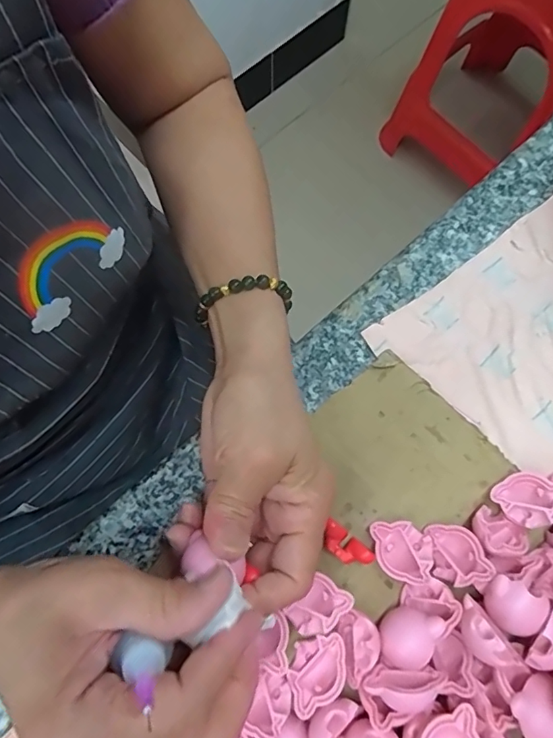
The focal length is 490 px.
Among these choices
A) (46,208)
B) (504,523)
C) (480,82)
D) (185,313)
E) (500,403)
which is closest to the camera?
(46,208)

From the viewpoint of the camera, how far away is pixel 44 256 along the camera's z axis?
0.751ft

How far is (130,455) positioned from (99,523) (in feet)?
0.42

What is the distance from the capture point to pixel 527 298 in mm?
315

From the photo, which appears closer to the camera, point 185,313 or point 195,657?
point 195,657

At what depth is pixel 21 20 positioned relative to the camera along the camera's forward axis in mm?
172

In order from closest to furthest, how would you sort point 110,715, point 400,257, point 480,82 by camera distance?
point 110,715
point 400,257
point 480,82

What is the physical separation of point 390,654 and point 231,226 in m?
0.24

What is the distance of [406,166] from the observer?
1.27 metres

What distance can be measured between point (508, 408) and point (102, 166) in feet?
0.85

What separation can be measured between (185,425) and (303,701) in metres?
0.23

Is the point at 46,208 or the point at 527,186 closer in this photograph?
the point at 46,208

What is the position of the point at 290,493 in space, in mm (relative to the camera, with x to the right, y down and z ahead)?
(6, 57, 227)

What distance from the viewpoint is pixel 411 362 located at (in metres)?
0.30

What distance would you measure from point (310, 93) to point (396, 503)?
1.38 metres

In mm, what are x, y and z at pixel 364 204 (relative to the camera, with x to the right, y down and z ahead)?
(244, -457, 1365)

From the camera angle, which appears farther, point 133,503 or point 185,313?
point 185,313

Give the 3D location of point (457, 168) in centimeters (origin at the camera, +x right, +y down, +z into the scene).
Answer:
(42.5, -47.1, 115.6)

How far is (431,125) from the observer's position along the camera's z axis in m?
1.16

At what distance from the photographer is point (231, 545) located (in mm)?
209

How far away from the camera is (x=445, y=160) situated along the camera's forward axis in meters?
1.18

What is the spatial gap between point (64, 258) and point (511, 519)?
264 mm

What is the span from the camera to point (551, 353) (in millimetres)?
307
